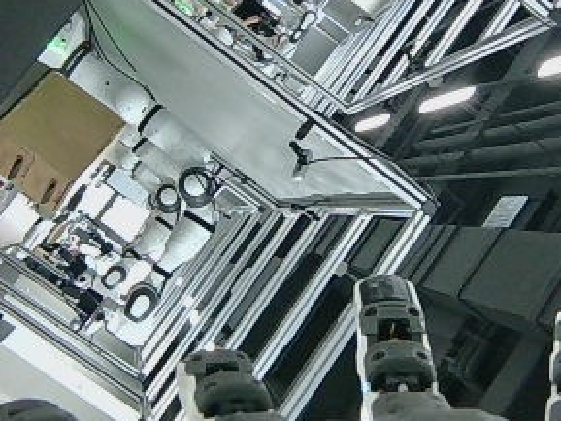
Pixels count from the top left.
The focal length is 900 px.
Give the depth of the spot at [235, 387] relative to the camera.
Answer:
Approximately 20.5 centimetres.
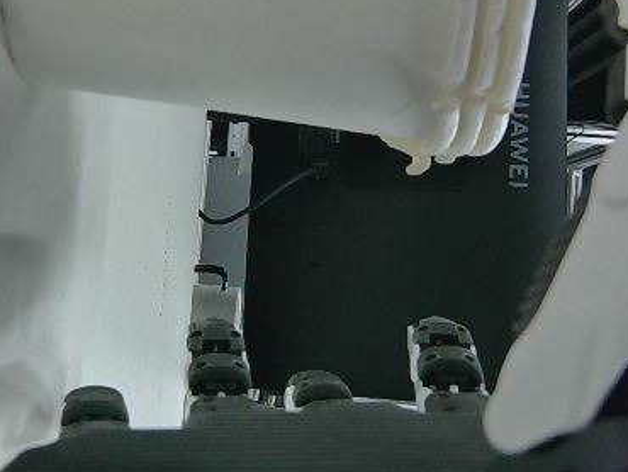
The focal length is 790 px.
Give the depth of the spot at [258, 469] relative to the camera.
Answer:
Approximately 10.0 centimetres.
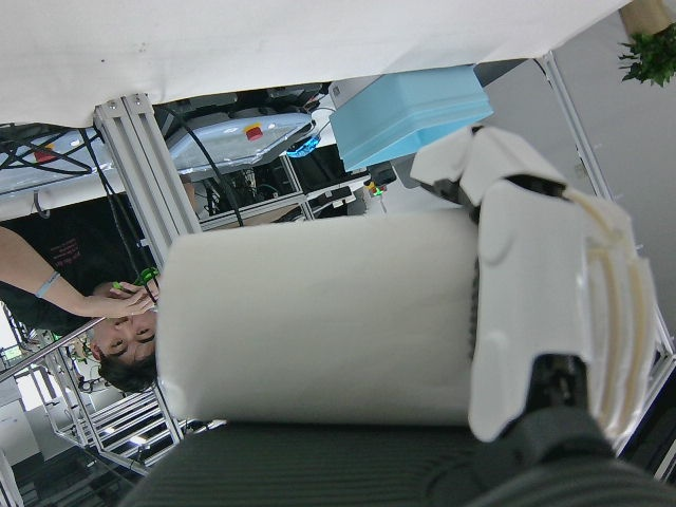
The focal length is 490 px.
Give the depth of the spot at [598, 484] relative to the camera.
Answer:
Approximately 7.7 centimetres.
